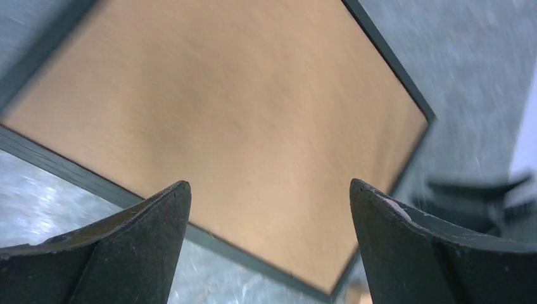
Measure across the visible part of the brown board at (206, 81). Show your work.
Physical size ≈ 42.2 cm
Opposite edges: (87, 19), (394, 178)
Size in pixels = √((394 - 87)² + (178 - 19)²) = 346 px
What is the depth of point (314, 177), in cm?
34.6
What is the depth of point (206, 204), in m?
0.286
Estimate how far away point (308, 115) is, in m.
0.328
